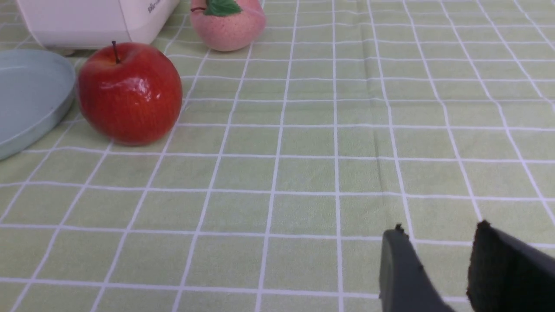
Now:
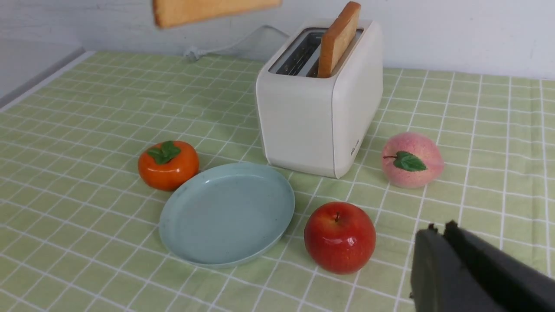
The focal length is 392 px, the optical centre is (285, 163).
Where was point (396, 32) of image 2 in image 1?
out of view
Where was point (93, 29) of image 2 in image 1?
out of view
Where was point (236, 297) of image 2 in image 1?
out of view
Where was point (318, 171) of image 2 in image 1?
[109, 41]
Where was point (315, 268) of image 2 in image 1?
[107, 148]
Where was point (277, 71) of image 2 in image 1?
out of view
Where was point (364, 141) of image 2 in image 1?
[174, 17]
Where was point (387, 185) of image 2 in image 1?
[206, 54]
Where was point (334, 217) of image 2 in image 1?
[114, 58]
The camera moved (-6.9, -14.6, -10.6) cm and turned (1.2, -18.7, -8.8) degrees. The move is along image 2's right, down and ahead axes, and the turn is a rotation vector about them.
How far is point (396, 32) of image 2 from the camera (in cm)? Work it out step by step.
In image 1: out of view, so can't triangulate
Depth ≈ 76.7 cm
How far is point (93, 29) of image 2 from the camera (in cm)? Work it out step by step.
In image 1: out of view, so can't triangulate
Depth ≈ 113.7 cm
